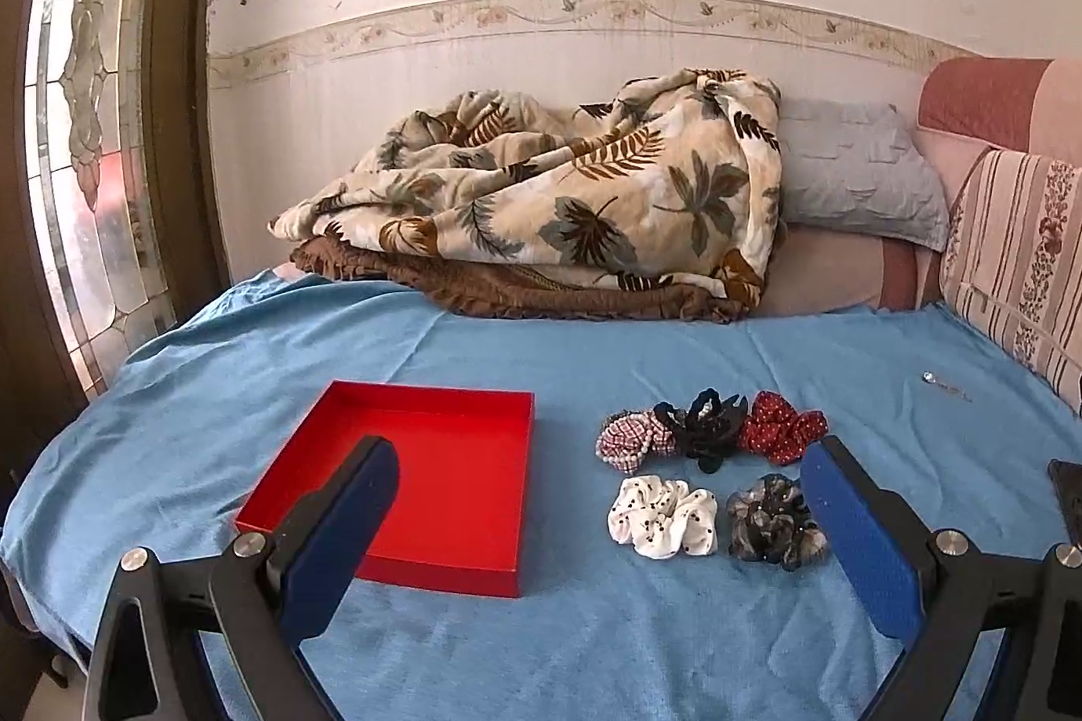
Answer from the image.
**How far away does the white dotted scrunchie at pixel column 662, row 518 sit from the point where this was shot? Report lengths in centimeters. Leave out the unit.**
34.9

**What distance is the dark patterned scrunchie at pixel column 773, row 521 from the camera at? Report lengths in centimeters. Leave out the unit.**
32.4

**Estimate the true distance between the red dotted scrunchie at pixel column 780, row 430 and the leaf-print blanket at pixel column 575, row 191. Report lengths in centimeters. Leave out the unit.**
45.9

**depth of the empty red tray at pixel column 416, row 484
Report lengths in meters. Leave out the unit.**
0.399

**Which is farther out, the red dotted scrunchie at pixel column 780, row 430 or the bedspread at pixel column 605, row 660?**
red dotted scrunchie

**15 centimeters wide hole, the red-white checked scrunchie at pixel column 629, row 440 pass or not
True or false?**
true

